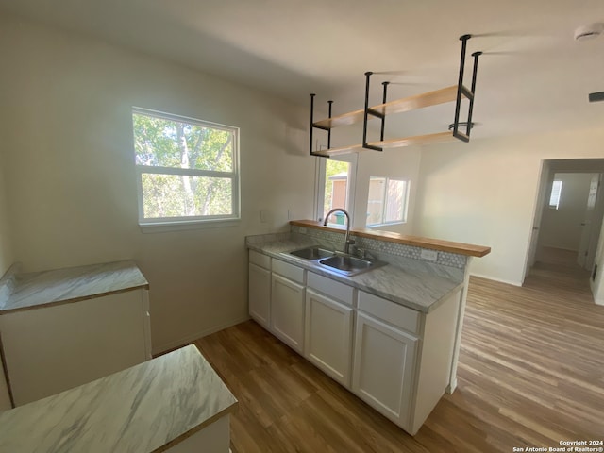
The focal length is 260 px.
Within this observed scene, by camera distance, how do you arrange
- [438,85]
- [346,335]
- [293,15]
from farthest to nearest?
[438,85] → [346,335] → [293,15]

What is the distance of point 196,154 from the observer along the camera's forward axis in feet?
7.82

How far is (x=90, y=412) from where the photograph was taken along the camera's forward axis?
685mm

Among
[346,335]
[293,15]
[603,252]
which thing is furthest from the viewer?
[603,252]

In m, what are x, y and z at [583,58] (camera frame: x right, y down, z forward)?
(1.97, -1.18, 1.79)

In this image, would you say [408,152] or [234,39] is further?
[408,152]

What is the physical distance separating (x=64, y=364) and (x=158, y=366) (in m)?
1.05

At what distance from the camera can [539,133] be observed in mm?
3947

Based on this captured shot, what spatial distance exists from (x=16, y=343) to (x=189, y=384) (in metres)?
1.23

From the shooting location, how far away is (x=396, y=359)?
5.16 ft

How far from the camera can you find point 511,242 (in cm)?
429

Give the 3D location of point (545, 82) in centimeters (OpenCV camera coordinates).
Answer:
(210, -124, 220)

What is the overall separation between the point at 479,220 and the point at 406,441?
422cm

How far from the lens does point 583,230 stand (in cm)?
556

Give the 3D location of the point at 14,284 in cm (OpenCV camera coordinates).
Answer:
(-171, 35, 152)

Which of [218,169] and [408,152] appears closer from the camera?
[218,169]

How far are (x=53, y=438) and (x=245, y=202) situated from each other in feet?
7.26

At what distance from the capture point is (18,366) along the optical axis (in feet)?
4.37

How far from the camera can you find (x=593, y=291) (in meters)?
3.89

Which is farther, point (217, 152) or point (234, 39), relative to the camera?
point (217, 152)

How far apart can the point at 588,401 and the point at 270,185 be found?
3205 millimetres

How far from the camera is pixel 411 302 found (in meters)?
1.46

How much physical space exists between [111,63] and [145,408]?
7.39ft
